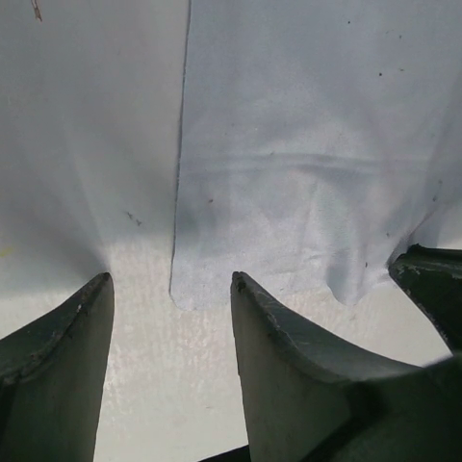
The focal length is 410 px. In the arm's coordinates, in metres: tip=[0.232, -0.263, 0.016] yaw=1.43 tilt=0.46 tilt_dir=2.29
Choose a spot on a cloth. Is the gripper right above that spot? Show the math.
Cloth: at (347, 93)
Where the gripper would land: (164, 268)
Gap right in the picture: about 0.066 m
Gap up in the picture: about 0.060 m
Picture right, in the arm's axes = (cos(yaw), sin(yaw)) = (cos(1.43), sin(1.43)) = (0.140, 0.990)
Picture up, in the arm's axes = (-sin(yaw), cos(yaw)) = (-0.990, 0.140)
Move = gap right * picture right + gap up * picture up = 0.066 * (0.140, 0.990) + 0.060 * (-0.990, 0.140) = (-0.050, 0.074) m
Target = tip + move = (0.232, -0.263) + (-0.050, 0.074) = (0.182, -0.189) m
Distance to move = sqrt((-0.050)^2 + 0.074^2) = 0.089 m
Lined up (within 0.02 m)? 0.089 >= 0.02, so no
